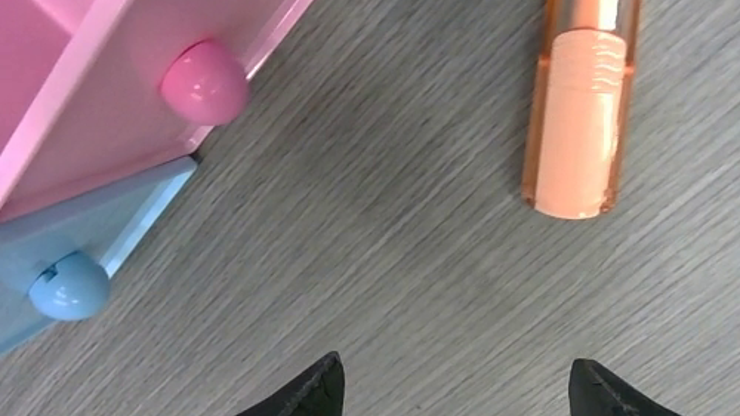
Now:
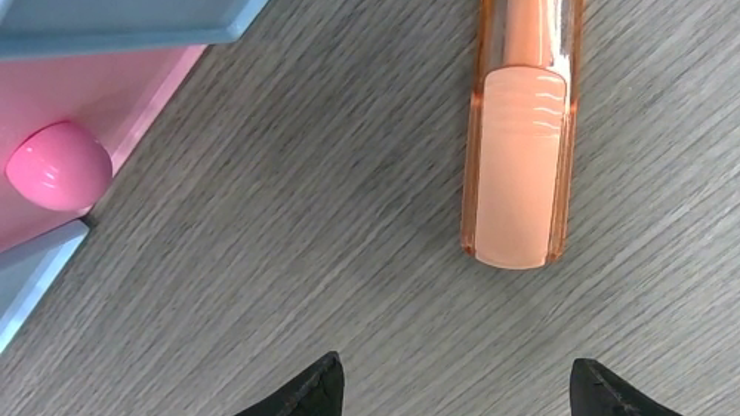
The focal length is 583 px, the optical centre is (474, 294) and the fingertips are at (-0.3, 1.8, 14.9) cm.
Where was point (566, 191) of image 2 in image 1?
[621, 146]
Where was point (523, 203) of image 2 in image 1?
[582, 156]
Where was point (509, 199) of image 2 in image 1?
[570, 152]
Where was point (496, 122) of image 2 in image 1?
[561, 80]
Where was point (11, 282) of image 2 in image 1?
[118, 214]
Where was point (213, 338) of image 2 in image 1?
[276, 290]
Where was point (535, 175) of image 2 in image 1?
[594, 130]
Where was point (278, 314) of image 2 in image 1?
[341, 267]
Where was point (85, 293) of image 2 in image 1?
[157, 246]
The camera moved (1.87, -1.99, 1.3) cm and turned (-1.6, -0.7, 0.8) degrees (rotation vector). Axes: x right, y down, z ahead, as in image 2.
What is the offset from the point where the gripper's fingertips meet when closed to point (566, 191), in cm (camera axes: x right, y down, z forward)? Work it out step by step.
In image 1: (621, 146)
Lens distortion: small
Without the rotation = (621, 146) rotated by (1.6, 0.7, -0.8) degrees = (628, 126)
Disparity in y = 126 - 191 = -65 px
Pixels from centre = 126 - 294 = -168 px
Depth = (focal length × move down - pixels from centre × move ahead) / disparity = (583 × (-1.99) - (-168) × 1.3) / (-65) = (-1160.17 - (-218.4)) / (-65) = -941.77 / (-65) = 14.5 cm
Right of the camera = (x - centre x) × depth / focal length = (566 - 474) × 14.5 / 583 = 2.3 cm
Down from the camera = (y - centre y) × depth / focal length = (191 - 294) × 14.5 / 583 = -2.6 cm
Offset = (right, down, depth) - fingertips = (2.3, -2.6, 14.5) - (-0.3, 1.8, 14.9) = (2.6, -4.4, -0.4) cm
Between the fingers? no
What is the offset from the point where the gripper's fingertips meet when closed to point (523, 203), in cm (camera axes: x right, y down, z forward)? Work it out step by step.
In image 1: (582, 156)
Lens distortion: small
Without the rotation = (582, 156) rotated by (1.6, 0.7, -0.8) degrees = (588, 137)
Disparity in y = 137 - 203 = -66 px
Pixels from centre = 137 - 294 = -157 px
Depth = (focal length × move down - pixels from centre × move ahead) / disparity = (583 × (-1.99) - (-157) × 1.3) / (-66) = (-1160.17 - (-204.1)) / (-66) = -956.07 / (-66) = 14.5 cm
Right of the camera = (x - centre x) × depth / focal length = (523 - 474) × 14.5 / 583 = 1.2 cm
Down from the camera = (y - centre y) × depth / focal length = (203 - 294) × 14.5 / 583 = -2.3 cm
Offset = (right, down, depth) - fingertips = (1.2, -2.3, 14.5) - (-0.3, 1.8, 14.9) = (1.5, -4.1, -0.4) cm
Between the fingers? no
